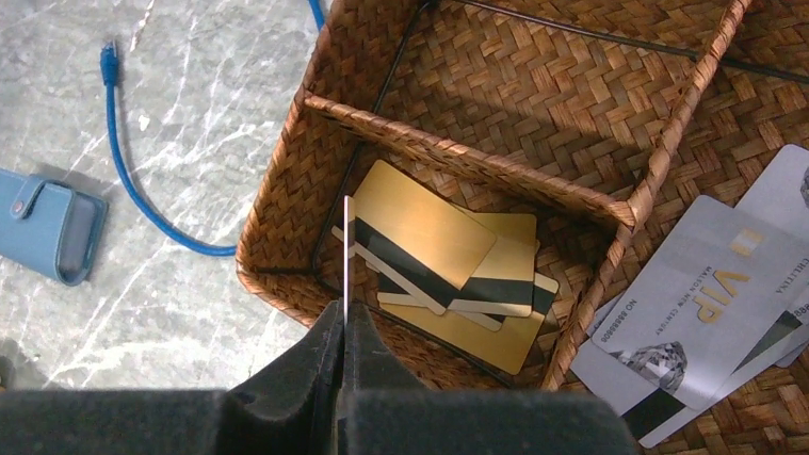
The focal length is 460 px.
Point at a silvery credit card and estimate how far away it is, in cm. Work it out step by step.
Location: (719, 281)
Edges: (646, 380), (766, 222)
Apparent size = √((766 - 646)² + (380 - 222)²) = 198 px
Actual size ≈ 8.8 cm
Distance = focal length × actual size / apparent size = 460 × 8.8 / 198 = 20.4 cm
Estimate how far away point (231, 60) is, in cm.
33.4
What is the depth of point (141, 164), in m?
0.36
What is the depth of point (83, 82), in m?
0.40
